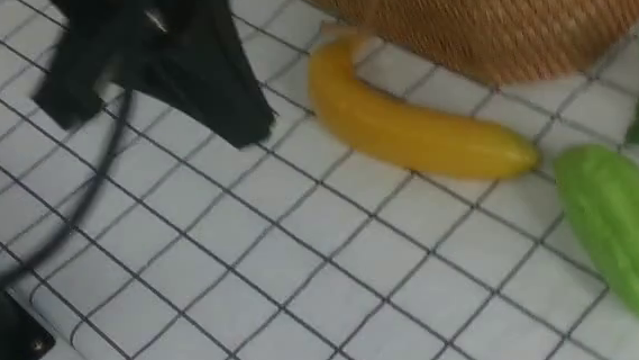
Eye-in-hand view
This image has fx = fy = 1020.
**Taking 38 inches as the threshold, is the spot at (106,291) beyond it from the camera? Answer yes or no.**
No

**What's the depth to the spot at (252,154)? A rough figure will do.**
27 inches

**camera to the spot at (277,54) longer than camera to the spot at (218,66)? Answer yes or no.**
Yes

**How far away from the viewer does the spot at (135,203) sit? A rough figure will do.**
27 inches

